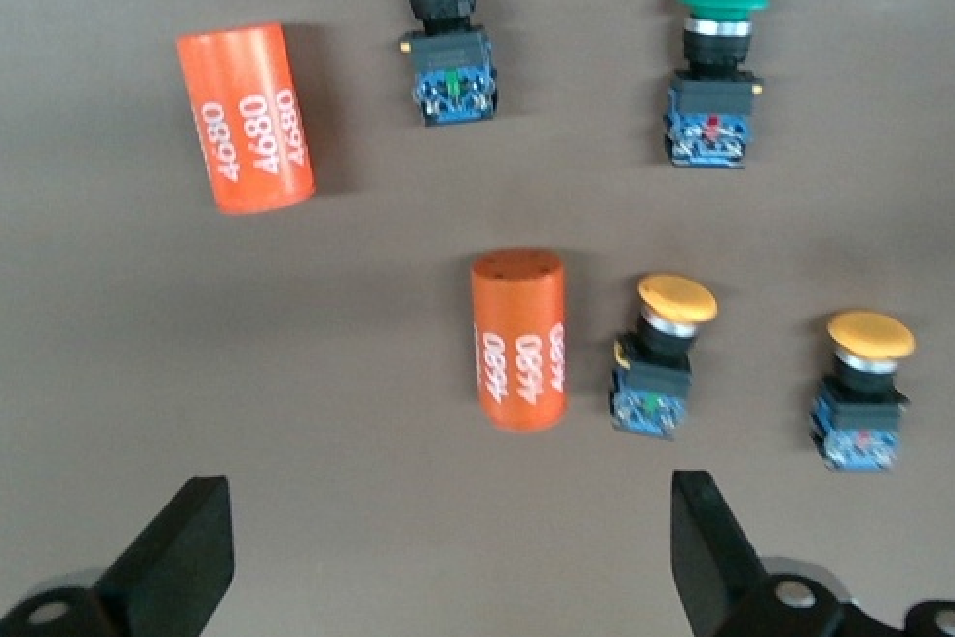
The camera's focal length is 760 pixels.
> Someone wants to drag the yellow-capped button located at (677,297) to the orange cylinder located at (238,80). Do they drag it right or left in the picture?
1. left
2. right
1
> Does shifting the gripper rightward move it toward the green-capped button located at (727,4)?
1. No
2. Yes
2
> To reach the yellow-capped button located at (677,297) in this image, which way should the orange cylinder go vertically?
1. up
2. down
2
> For the gripper to move toward the green-capped button located at (727,4), is the correct image-space direction up or down?
1. up
2. down
1
